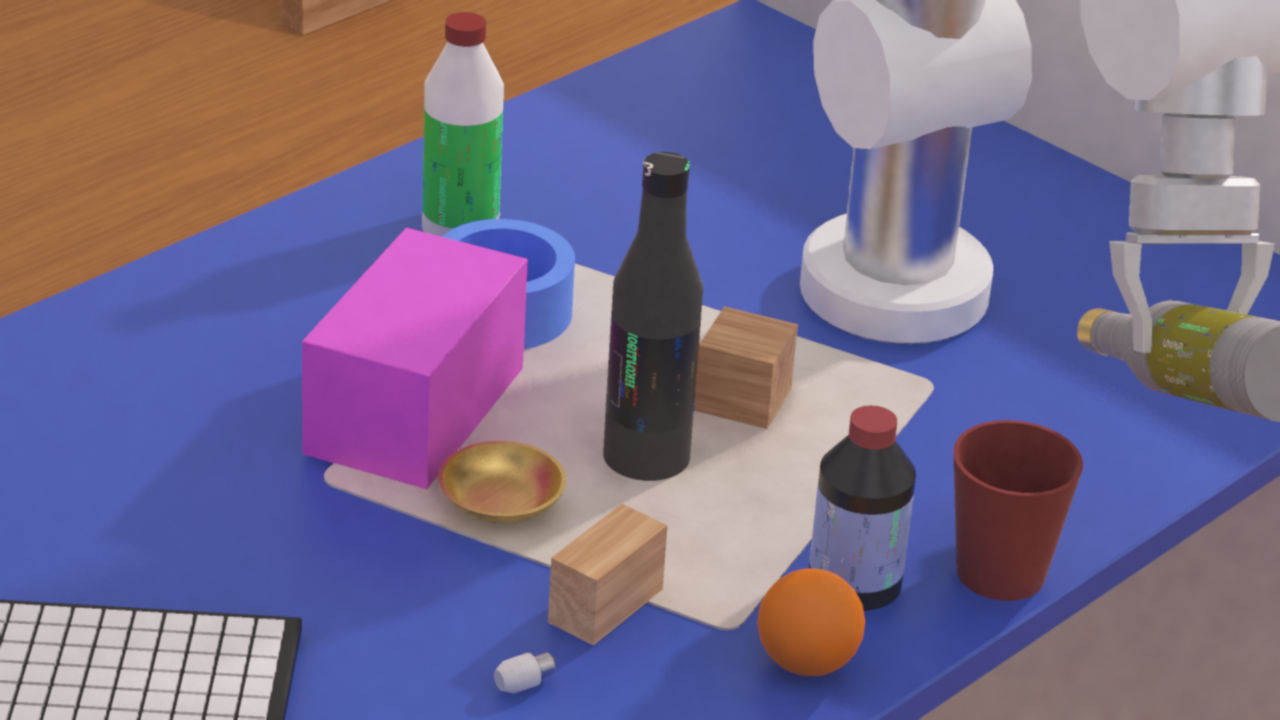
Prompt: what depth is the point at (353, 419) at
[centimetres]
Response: 206 cm

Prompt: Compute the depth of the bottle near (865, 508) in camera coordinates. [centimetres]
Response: 194 cm

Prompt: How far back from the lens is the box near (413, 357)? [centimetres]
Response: 203 cm

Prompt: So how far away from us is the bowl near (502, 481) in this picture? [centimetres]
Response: 207 cm

